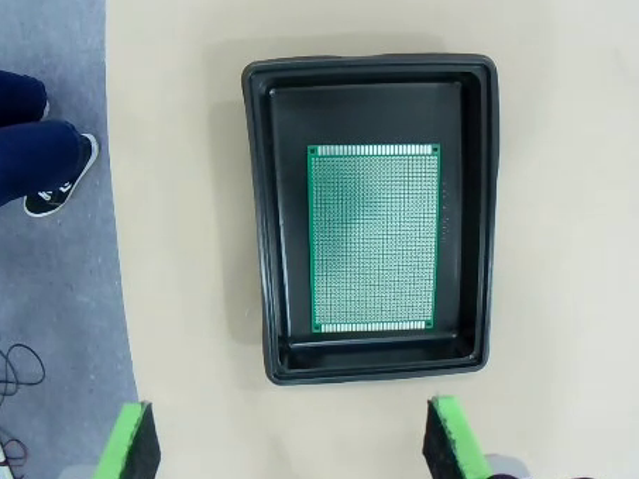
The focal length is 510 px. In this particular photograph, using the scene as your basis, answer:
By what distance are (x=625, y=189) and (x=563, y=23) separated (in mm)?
120

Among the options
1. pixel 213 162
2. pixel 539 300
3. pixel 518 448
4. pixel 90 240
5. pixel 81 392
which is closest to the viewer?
pixel 213 162

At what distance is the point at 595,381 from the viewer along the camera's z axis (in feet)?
1.145

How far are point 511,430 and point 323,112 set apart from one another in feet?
0.898

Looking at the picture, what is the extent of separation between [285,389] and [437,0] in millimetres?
272

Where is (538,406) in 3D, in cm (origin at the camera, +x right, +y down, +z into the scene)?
(16.9, 12.6, 35.2)

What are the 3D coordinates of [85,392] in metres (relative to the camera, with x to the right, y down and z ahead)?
(-0.676, 0.443, 1.324)

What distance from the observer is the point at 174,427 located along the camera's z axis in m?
0.349

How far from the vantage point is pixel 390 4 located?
0.910ft

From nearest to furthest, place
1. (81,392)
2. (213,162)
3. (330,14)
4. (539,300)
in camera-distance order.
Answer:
(330,14) → (213,162) → (539,300) → (81,392)

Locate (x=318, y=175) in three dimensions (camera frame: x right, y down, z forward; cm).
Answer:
(-0.1, -3.8, 30.1)

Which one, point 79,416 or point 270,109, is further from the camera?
point 79,416

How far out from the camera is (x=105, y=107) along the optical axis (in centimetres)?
109.3

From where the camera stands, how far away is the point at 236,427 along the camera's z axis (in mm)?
349

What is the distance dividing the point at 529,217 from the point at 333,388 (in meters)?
0.175

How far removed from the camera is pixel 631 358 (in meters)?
0.345

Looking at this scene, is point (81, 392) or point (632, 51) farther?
point (81, 392)

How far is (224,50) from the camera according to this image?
28.2cm

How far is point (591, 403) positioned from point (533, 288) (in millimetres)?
125

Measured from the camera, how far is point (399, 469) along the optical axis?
1.194 ft

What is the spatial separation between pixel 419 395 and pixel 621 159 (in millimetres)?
217

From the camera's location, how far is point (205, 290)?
0.320 m

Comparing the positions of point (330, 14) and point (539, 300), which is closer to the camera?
point (330, 14)
